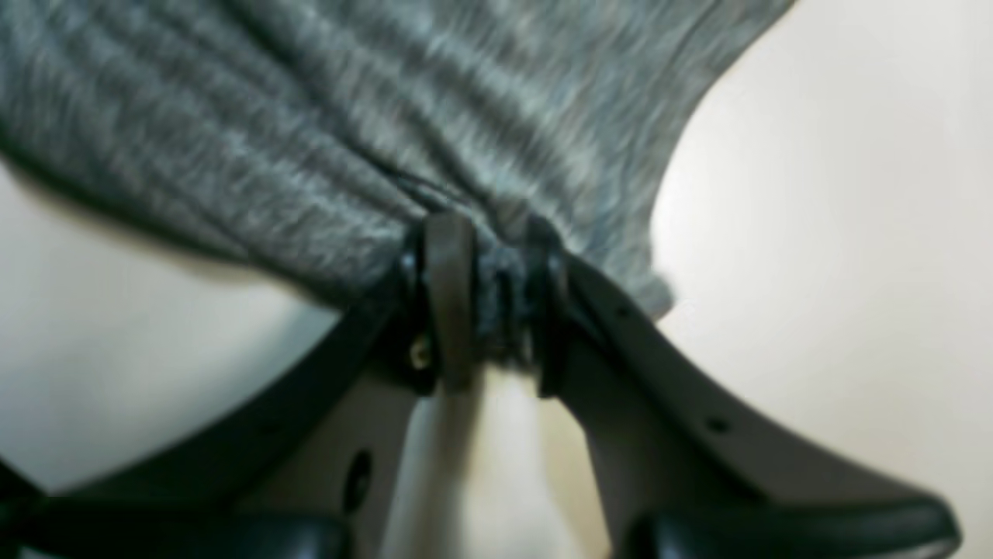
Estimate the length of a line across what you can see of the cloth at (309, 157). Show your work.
Physical span ≈ 16.4 cm
Edge pixels: (15, 157), (669, 157)
Apparent span = 669 − 15 = 654 px
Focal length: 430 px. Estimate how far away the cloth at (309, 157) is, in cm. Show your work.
Distance = focal length × physical span ÷ apparent span = 430 × 16.4 ÷ 654 = 10.8 cm
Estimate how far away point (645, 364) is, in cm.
6.7
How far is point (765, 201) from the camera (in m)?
0.146
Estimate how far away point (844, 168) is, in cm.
15.4
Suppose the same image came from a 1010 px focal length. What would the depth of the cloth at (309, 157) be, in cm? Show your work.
Distance = focal length × physical span ÷ apparent span = 1010 × 16.4 ÷ 654 = 25.3 cm
